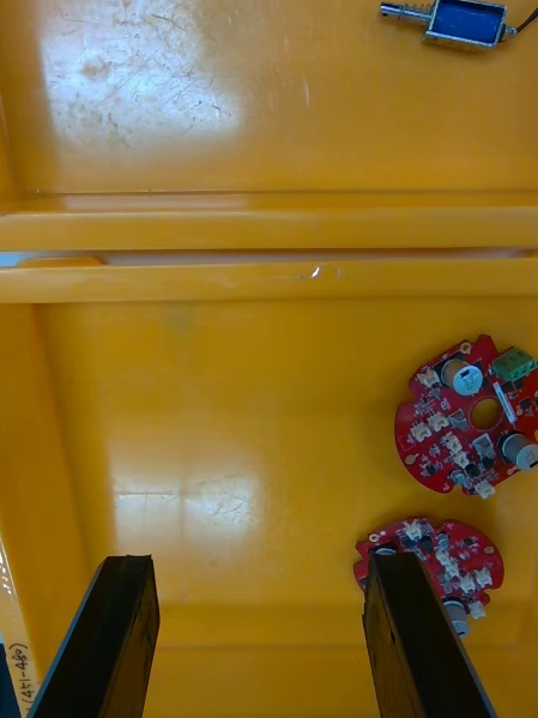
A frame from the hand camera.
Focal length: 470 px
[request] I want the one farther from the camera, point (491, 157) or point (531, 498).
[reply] point (531, 498)
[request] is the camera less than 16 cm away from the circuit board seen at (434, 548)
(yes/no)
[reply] no
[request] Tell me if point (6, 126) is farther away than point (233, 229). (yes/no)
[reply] yes
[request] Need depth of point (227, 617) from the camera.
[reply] 33.2 cm
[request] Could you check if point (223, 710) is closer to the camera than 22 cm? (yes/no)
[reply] no
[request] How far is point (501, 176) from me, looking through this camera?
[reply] 23.0 cm
